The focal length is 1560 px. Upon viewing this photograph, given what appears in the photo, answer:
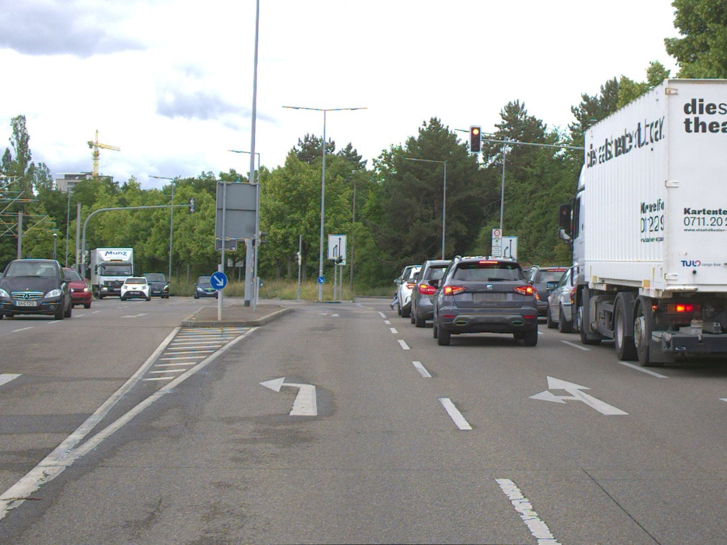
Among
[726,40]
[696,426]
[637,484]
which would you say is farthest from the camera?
[726,40]

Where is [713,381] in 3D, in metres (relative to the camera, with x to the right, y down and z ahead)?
(4.32, 1.34, 19.18)

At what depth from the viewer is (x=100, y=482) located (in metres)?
10.2

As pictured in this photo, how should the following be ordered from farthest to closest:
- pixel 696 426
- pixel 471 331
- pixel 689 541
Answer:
pixel 471 331, pixel 696 426, pixel 689 541

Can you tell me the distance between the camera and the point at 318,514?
356 inches

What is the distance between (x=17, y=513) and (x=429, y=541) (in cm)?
244

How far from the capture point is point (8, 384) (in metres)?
17.9

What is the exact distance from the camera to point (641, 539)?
27.0ft

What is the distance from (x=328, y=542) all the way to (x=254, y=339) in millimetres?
20011

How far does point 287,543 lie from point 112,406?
7524mm

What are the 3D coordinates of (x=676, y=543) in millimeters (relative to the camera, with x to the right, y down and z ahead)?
(1656, 1423, 8207)

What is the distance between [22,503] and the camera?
932 cm

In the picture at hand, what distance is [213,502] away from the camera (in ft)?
30.7

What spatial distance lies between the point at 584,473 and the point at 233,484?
2.46 m

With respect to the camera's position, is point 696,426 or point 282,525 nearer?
point 282,525

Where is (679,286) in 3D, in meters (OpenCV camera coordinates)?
(3.87, 0.17, 19.01)

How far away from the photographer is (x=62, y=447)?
1214 cm

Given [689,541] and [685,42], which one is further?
[685,42]

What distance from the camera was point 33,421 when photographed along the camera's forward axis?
45.9 feet

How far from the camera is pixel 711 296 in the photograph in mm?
19982

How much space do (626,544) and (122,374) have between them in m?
12.1

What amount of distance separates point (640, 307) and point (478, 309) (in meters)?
4.11
